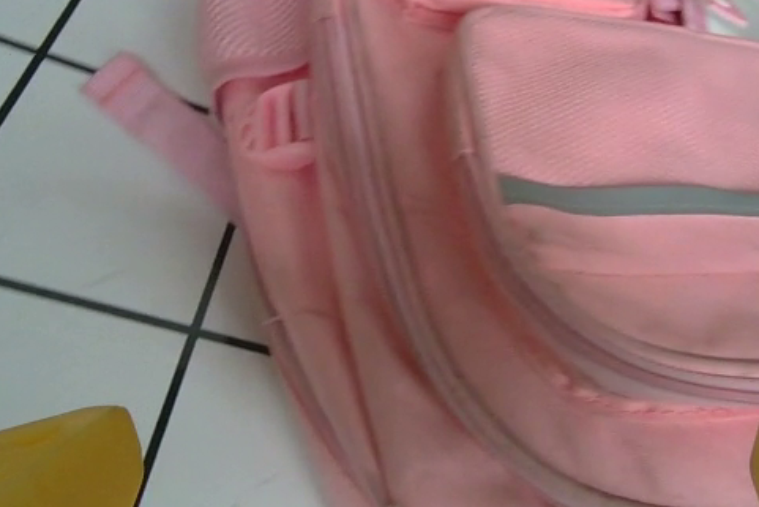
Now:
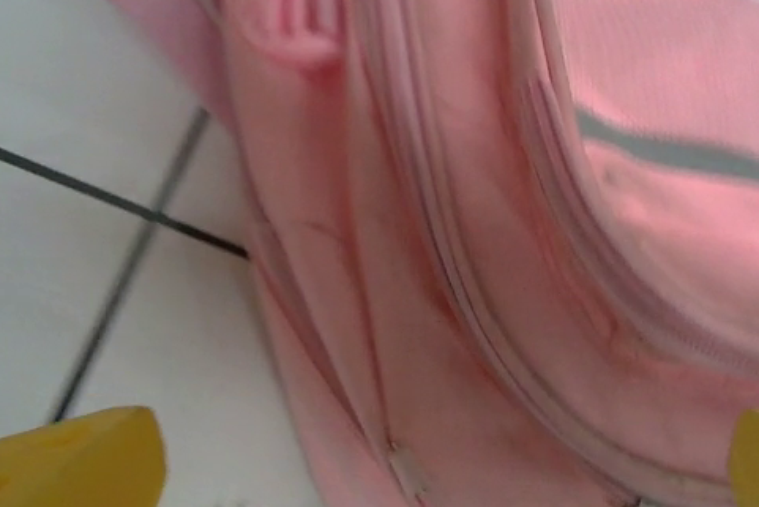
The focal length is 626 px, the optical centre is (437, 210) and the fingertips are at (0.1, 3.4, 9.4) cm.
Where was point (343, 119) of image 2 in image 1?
[323, 214]
